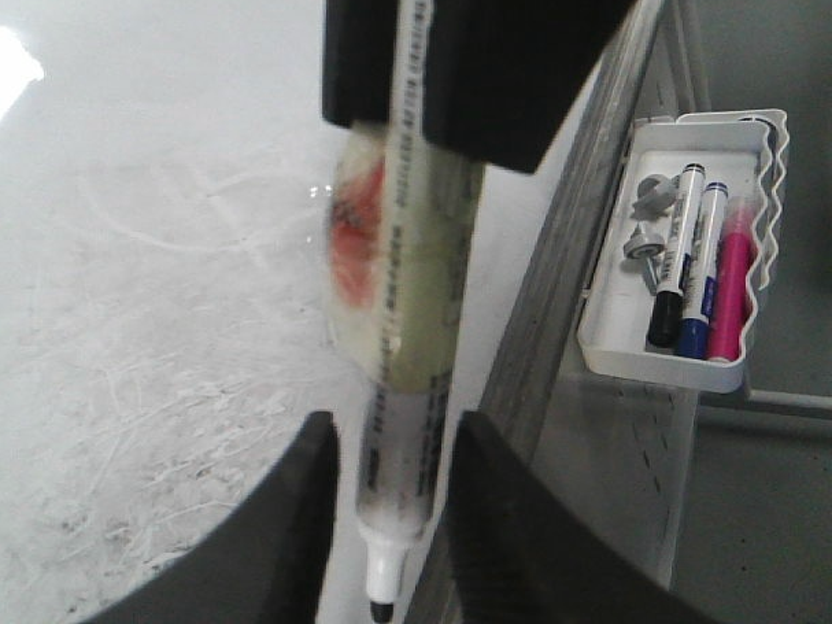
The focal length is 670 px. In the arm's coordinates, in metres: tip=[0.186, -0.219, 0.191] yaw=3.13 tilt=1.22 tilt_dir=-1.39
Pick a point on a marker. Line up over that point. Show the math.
Marker: at (712, 216)
Going straight down, the gripper lands at: (392, 459)
Error right in the picture ≈ 0.116 m
Error up in the picture ≈ 0.286 m
Picture right, in the arm's axes = (cos(yaw), sin(yaw)) = (cos(3.13), sin(3.13)) = (-1.000, 0.012)
Picture up, in the arm's axes = (-sin(yaw), cos(yaw)) = (-0.012, -1.000)
Move = error right * picture right + error up * picture up = 0.116 * (-1.000, 0.012) + 0.286 * (-0.012, -1.000) = (-0.119, -0.285) m
Goal = tip + move = (0.186, -0.219) + (-0.119, -0.285) = (0.067, -0.504) m
Length of the move = sqrt((-0.119)^2 + (-0.285)^2) = 0.309 m
Already lined up (within 0.02 m)? 0.309 >= 0.02, so no
